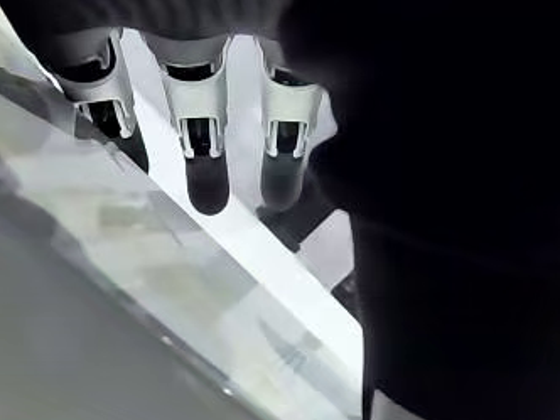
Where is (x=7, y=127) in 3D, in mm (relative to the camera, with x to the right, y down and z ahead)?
(-47, -14, 92)

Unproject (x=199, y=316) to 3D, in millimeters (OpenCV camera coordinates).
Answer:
(-15, 19, 91)

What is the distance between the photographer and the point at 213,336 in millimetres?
87

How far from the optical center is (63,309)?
98 millimetres

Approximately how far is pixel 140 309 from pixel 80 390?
1.7 centimetres

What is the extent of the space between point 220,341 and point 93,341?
0.086ft

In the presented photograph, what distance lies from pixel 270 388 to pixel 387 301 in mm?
39

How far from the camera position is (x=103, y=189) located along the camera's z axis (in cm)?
9.4

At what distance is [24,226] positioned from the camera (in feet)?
0.30

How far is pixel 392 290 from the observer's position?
0.05 meters

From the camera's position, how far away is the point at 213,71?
0.384 ft

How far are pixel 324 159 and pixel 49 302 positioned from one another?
2.81 inches

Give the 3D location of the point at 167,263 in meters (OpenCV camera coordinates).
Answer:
(-0.021, 0.010, 0.095)

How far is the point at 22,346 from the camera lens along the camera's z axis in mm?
96

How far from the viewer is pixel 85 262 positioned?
0.10m

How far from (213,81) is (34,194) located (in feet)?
0.17

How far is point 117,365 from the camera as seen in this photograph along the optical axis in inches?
3.49
